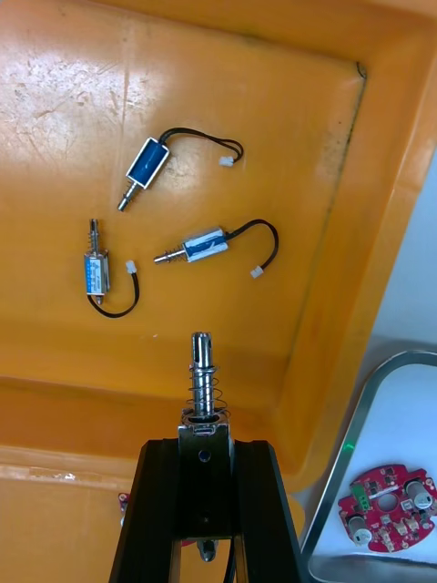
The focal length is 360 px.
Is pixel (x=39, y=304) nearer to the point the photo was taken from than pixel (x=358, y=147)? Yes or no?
no
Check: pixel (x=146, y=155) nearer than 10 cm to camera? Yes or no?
no
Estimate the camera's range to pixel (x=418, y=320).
around 28.7 cm
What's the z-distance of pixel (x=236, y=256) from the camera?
around 26.4 cm
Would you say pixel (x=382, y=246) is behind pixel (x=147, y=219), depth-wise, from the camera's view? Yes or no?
no
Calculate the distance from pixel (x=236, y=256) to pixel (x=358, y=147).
around 10.9 cm
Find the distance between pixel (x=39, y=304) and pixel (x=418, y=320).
around 29.8 cm
